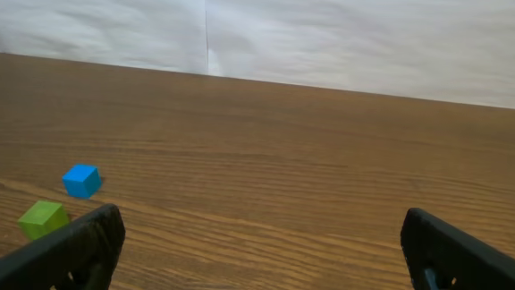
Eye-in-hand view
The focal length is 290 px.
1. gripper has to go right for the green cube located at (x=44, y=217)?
no
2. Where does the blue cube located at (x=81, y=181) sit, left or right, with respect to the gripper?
To line up with the blue cube located at (x=81, y=181), the gripper must shift left.
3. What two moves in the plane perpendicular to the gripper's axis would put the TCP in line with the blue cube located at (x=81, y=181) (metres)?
In the gripper's own frame, pointing the fingers straight at the blue cube located at (x=81, y=181) calls for a shift of 0.200m to the left and 0.125m down.
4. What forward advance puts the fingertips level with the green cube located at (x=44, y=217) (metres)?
Looking down the gripper's axis, the fingertips are behind the green cube located at (x=44, y=217) by 0.124m.
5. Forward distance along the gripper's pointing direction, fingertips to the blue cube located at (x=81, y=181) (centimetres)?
Along where the gripper points, the separation between its tips and the blue cube located at (x=81, y=181) is 17.9cm.
